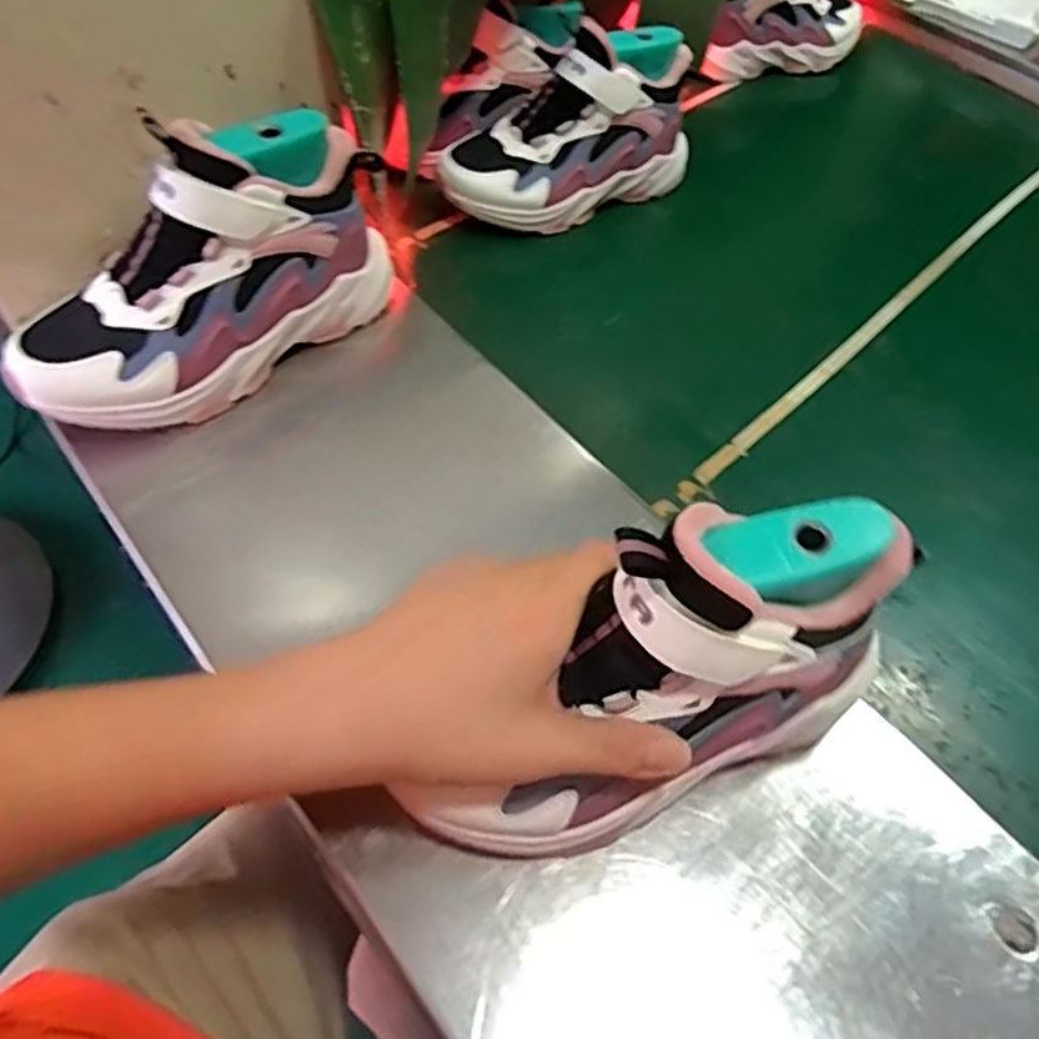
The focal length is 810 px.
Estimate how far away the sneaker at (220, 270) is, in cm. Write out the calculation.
Edge pixels: (36, 317), (377, 317)
Physical size parallel to the image plane ≈ 20.0 cm
Size in pixels = 377 - 36 = 341 px
Distance = focal length × physical size / size in pixels = 810 × 20.0 / 341 = 47.5 cm
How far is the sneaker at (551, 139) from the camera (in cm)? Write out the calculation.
Edge pixels: (482, 222), (679, 31)
Physical size parallel to the image plane ≈ 22.7 cm
Size in pixels = √((679 - 482)² + (222 - 31)²) = 274 px
Distance = focal length × physical size / size in pixels = 810 × 22.7 / 274 = 67.1 cm
